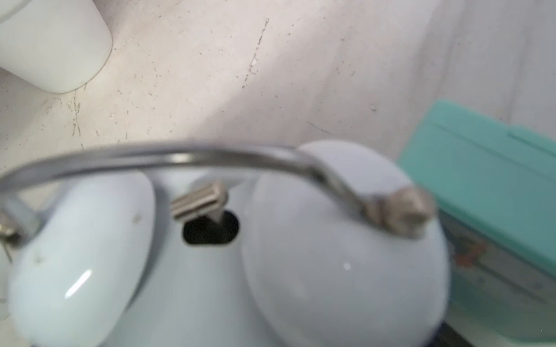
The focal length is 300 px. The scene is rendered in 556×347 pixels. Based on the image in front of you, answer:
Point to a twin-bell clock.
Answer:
(222, 301)

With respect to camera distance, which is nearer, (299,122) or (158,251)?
(158,251)

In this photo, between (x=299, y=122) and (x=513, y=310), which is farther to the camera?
(x=299, y=122)

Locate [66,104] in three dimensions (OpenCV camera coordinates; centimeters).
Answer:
(-15.5, -4.7, 20.1)

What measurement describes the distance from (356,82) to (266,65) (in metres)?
0.055

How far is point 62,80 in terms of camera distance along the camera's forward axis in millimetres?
193

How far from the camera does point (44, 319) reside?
0.165 ft

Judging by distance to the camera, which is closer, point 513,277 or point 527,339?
point 513,277

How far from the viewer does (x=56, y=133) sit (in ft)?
0.635

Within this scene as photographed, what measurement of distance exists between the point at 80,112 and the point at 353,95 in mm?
183

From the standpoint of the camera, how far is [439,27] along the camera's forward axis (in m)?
0.177

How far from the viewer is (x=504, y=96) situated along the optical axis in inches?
6.21

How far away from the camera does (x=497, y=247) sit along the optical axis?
0.272ft

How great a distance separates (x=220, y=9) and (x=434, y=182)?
0.189 m

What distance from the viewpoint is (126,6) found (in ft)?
0.751

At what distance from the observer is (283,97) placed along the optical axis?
17.6 centimetres

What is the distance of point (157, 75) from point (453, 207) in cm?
18.7

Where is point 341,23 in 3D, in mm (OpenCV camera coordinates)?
(40, -89, 188)
